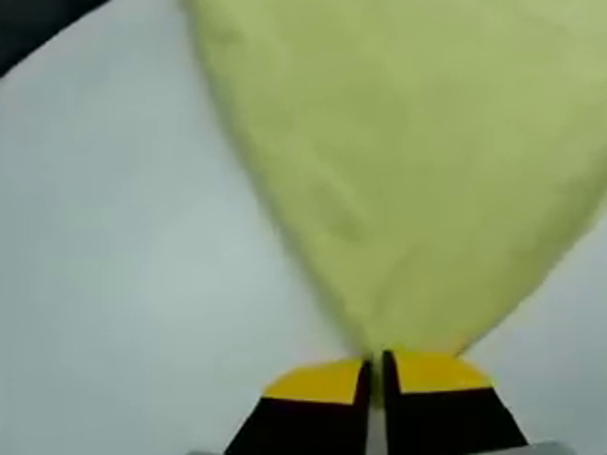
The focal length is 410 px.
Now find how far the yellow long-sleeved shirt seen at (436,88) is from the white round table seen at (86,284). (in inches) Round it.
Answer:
approximately 6in
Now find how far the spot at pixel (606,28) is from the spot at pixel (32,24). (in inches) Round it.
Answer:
approximately 13in
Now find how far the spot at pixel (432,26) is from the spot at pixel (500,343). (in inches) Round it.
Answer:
approximately 6in
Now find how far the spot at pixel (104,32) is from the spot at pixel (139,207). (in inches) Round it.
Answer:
approximately 4in
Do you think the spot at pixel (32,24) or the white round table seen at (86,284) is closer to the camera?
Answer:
the white round table seen at (86,284)
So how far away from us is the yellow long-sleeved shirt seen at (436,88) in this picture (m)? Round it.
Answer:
approximately 0.16m
